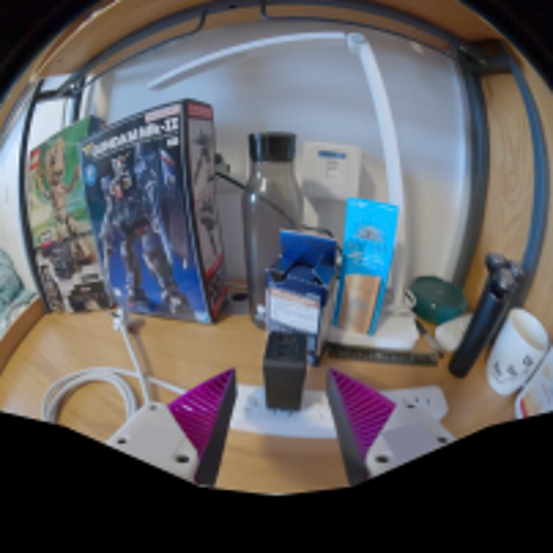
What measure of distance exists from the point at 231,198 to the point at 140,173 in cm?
17.5

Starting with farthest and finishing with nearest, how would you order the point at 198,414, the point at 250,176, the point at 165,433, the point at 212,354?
the point at 212,354 → the point at 250,176 → the point at 198,414 → the point at 165,433

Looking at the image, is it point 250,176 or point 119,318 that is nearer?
point 250,176

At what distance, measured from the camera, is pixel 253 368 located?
27.0 cm

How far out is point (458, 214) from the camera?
0.36 meters

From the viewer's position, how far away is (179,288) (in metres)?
0.31

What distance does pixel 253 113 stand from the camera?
34.1 cm

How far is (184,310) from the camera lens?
329 mm

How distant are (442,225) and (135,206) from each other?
0.53 meters

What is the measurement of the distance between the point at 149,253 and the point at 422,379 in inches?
15.27

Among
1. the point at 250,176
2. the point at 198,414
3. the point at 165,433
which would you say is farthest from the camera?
the point at 250,176

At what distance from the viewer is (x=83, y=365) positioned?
0.24 meters

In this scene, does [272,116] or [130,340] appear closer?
[130,340]

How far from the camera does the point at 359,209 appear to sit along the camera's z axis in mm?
224

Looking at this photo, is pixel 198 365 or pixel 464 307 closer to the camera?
pixel 198 365

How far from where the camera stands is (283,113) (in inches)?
13.28

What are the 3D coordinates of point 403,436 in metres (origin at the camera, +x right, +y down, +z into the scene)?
(0.052, 0.065, 0.069)

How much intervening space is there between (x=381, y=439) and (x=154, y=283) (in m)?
0.33

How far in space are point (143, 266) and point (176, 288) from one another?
0.06 meters

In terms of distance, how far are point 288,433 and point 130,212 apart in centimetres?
31.1

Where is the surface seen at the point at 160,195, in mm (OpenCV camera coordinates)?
(-135, -94, 244)

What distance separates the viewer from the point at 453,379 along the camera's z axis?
0.22m

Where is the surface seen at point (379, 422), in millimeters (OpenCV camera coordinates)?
(47, 66, 86)
